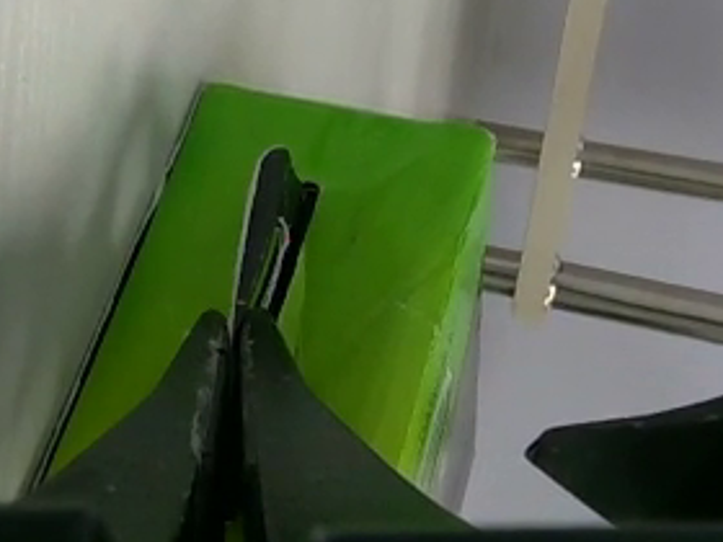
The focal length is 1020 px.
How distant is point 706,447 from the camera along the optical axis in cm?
34.2

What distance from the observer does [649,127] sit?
0.72 m

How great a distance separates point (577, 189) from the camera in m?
0.75

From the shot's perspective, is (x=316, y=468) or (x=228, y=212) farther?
(x=228, y=212)

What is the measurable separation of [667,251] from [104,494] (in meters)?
0.71

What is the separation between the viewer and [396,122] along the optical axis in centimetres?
16.8

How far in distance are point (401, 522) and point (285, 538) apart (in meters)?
0.01

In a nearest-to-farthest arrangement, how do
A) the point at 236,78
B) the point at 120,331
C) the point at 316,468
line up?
the point at 316,468
the point at 120,331
the point at 236,78

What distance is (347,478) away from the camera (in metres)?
0.09

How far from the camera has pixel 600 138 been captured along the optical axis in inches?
28.75

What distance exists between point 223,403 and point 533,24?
60.1cm

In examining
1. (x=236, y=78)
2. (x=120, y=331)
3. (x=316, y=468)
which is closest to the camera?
(x=316, y=468)

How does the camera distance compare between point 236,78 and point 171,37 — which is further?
point 236,78

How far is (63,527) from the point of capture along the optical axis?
0.112 ft

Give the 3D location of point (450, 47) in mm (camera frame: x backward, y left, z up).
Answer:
(-485, -41, 107)

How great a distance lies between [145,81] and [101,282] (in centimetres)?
3.3

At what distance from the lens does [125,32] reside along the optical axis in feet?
0.48

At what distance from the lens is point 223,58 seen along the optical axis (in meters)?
0.19

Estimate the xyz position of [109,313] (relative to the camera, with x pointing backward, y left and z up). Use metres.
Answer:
(-0.161, 0.041, -0.007)

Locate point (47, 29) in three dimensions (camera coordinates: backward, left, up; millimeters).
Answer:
(-124, 40, 31)

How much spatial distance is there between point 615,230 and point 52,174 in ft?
2.15

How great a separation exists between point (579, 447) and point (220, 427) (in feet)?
0.81

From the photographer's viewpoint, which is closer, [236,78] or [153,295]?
[153,295]
